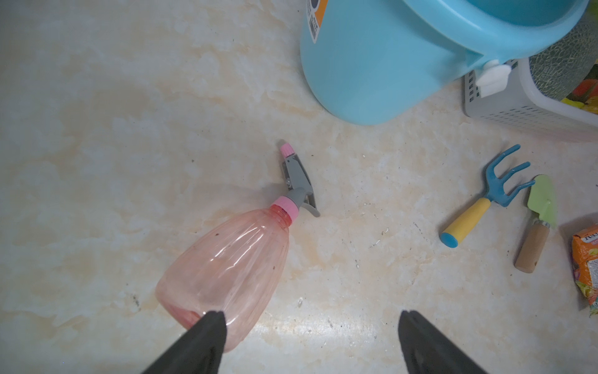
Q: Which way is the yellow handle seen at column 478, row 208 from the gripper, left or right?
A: To bring the tool in line with the yellow handle seen at column 478, row 208, nudge it right.
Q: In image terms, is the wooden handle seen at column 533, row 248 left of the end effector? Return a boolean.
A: False
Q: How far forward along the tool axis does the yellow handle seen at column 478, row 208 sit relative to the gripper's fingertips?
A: The approach-axis offset between the TCP and the yellow handle seen at column 478, row 208 is 0.210 metres.
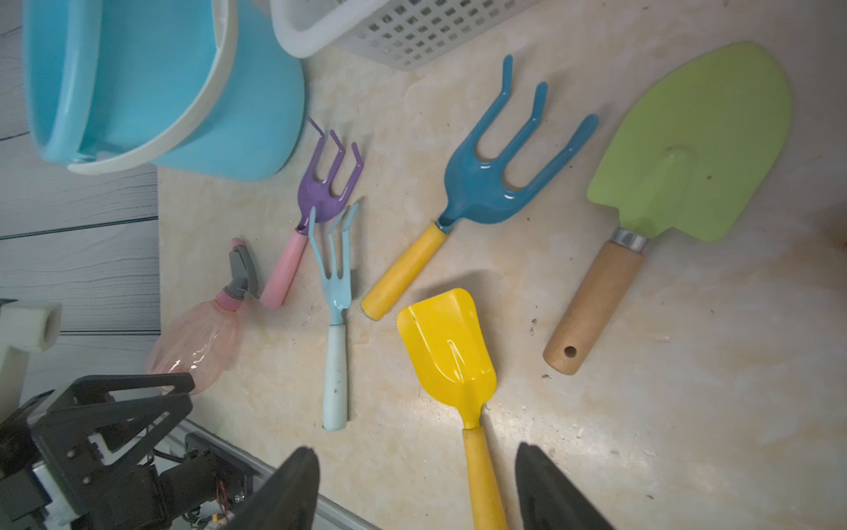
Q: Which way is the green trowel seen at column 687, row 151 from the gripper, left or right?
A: To bring the tool in line with the green trowel seen at column 687, row 151, nudge it right.
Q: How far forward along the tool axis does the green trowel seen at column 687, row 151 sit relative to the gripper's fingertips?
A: The approach-axis offset between the TCP and the green trowel seen at column 687, row 151 is 0.111 metres.
